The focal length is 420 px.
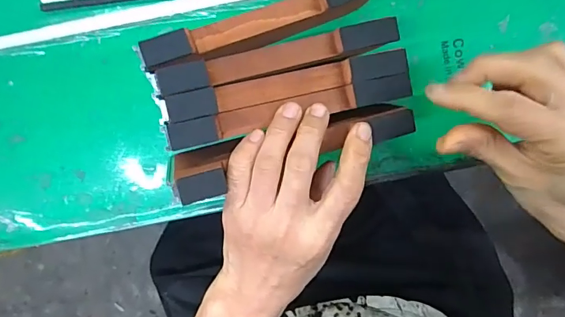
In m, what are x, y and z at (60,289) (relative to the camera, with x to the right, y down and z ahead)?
(-0.539, 0.315, 1.028)

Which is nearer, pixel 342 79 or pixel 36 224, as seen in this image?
pixel 342 79

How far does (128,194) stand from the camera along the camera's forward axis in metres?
0.320

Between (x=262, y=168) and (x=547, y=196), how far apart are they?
15.1cm

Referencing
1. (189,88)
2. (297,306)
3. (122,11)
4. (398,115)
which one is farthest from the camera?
(297,306)

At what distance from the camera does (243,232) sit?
25.0 cm

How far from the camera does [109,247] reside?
3.378 ft

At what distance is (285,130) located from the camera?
24.6 centimetres

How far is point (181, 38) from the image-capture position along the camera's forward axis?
233mm

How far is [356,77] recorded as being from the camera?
0.848ft

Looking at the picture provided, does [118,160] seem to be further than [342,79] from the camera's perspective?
Yes

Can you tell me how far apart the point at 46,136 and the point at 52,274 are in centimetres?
86.0

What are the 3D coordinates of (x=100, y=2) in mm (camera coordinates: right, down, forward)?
(-136, -116, 303)

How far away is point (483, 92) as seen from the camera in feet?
0.703

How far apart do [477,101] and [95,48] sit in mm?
262

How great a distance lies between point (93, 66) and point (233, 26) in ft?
0.428

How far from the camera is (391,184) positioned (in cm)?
43.5

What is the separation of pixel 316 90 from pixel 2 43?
9.64 inches

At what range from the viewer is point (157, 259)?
482 mm

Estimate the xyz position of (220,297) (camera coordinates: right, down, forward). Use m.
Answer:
(-0.040, 0.088, 0.275)

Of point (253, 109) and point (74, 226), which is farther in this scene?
point (74, 226)

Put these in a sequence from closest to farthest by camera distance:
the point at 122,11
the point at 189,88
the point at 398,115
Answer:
the point at 189,88, the point at 398,115, the point at 122,11

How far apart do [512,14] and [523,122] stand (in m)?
0.136
